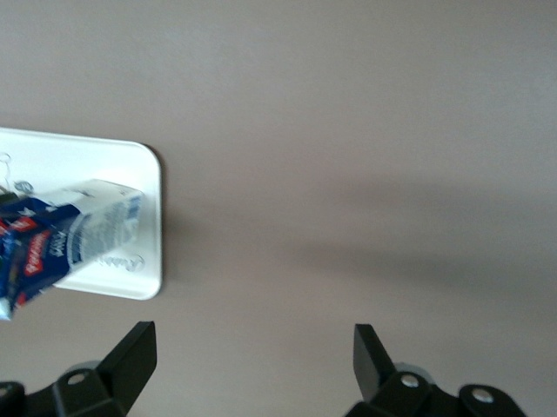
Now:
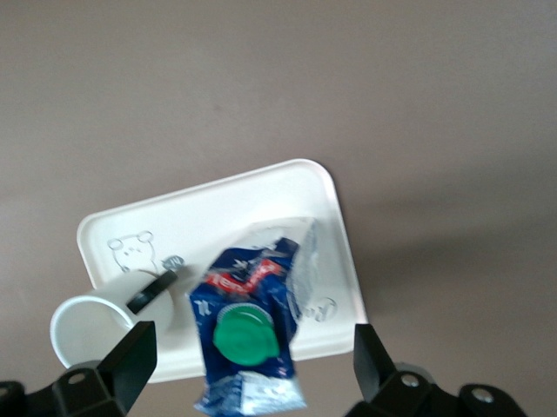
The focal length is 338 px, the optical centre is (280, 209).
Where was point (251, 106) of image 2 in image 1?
[114, 85]
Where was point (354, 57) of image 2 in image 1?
[203, 78]
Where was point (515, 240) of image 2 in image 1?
[282, 260]
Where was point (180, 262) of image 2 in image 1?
[30, 189]
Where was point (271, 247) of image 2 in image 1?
[53, 208]
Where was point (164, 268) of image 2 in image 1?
[15, 189]
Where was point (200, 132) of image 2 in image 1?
[68, 89]
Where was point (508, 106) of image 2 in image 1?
[303, 162]
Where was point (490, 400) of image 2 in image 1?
on the gripper
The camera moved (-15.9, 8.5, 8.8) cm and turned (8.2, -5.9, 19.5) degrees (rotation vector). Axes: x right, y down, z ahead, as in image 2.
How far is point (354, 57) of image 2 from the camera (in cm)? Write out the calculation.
Match in image 1: (203, 78)
Lens distortion: small
Corrected for the turn = (203, 78) rotated by (-8.2, 5.9, -19.5) degrees = (212, 158)
Disparity in x = 212 − 354 = -142 px
Pixels from centre = 212 − 280 = -68 px
Depth = (focal length × move right − pixels from centre × move ahead) / disparity = (338 × (-15.9) − (-68) × 8.8) / (-142) = (-5374.2 − (-598.4)) / (-142) = -4775.8 / (-142) = 33.6 cm
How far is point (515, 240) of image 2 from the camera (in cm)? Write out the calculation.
Match in image 1: (282, 260)
Lens distortion: small
Corrected for the turn = (282, 260) rotated by (-8.2, 5.9, -19.5) degrees = (343, 301)
Disparity in x = 343 − 515 = -172 px
Pixels from centre = 343 − 280 = 63 px
Depth = (focal length × move right − pixels from centre × move ahead) / disparity = (338 × (-15.9) − 63 × 8.8) / (-172) = (-5374.2 − 554.4) / (-172) = -5928.6 / (-172) = 34.5 cm
